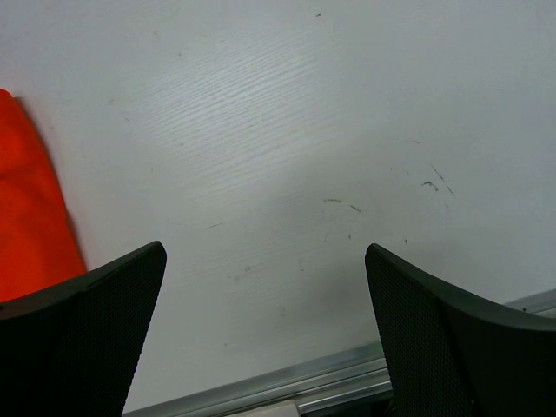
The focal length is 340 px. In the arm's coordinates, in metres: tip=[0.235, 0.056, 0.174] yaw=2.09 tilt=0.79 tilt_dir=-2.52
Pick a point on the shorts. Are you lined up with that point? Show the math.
Shorts: pixel (26, 217)
Where the gripper would land if lowered straight down: (289, 212)
Error right in the image ~ -0.244 m
Error up in the image ~ -0.007 m
Image right, in the arm's axes = (cos(yaw), sin(yaw)) = (cos(2.09), sin(2.09)) = (-0.496, 0.868)
Image up, in the arm's axes = (-sin(yaw), cos(yaw)) = (-0.868, -0.496)
Move = error right * image right + error up * image up = -0.244 * (-0.496, 0.868) + (-0.007) * (-0.868, -0.496) = (0.127, -0.208) m
Target = tip + move = (0.235, 0.056) + (0.127, -0.208) = (0.362, -0.152) m
Distance to move = sqrt(0.127**2 + (-0.208)**2) = 0.244 m
Lined up (within 0.02 m)? 0.244 >= 0.02, so no
